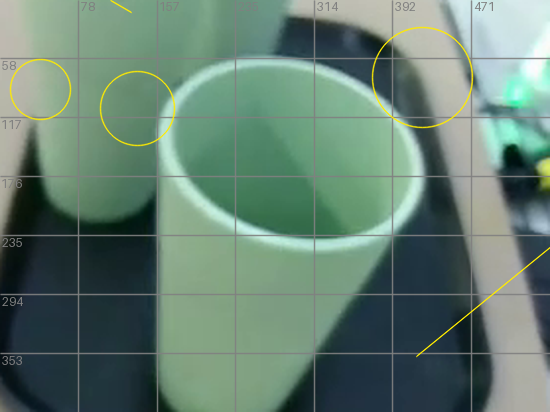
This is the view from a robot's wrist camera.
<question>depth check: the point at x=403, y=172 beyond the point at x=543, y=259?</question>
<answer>No</answer>
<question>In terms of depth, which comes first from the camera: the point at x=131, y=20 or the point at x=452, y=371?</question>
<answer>Should be the point at x=131, y=20.</answer>
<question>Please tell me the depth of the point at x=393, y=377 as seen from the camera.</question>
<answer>Looks like 37 centimeters.</answer>
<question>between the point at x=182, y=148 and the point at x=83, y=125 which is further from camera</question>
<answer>The point at x=83, y=125, I'd say.</answer>
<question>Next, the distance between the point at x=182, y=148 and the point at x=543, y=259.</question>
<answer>The distance is about 48 centimeters.</answer>
